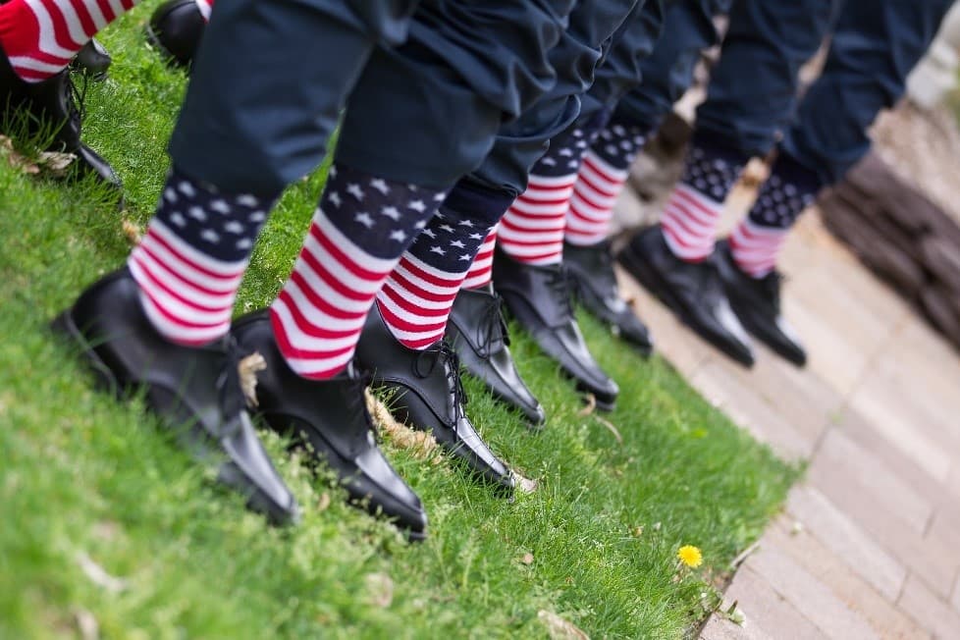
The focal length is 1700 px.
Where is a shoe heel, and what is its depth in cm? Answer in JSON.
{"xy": [87, 354], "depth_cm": 142.6}
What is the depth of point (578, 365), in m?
2.22
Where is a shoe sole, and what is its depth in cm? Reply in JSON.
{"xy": [181, 435], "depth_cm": 141.4}
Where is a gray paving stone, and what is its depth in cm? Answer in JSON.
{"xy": [888, 525], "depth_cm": 264.3}
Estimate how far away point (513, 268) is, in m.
2.24
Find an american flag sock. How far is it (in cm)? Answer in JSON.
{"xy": [345, 266], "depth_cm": 149.8}
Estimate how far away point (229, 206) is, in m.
1.39
